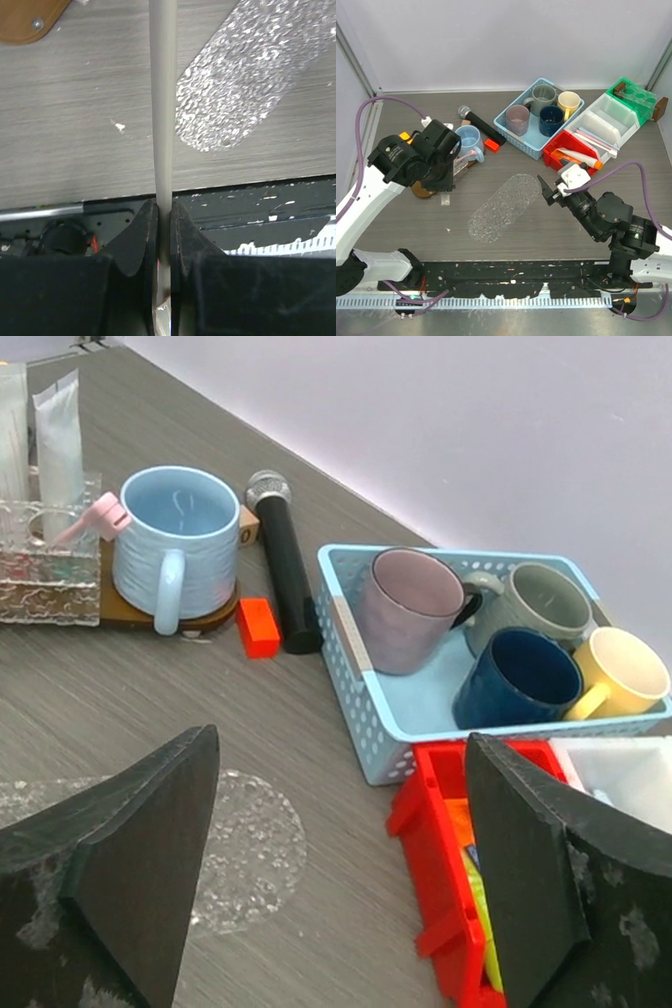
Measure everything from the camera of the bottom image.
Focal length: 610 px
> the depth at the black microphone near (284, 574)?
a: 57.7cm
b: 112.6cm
a: 57.7cm
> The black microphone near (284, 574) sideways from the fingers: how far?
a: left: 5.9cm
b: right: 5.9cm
a: left: 5.9cm
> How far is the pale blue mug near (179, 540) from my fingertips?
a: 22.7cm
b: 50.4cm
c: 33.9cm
c: 33.9cm
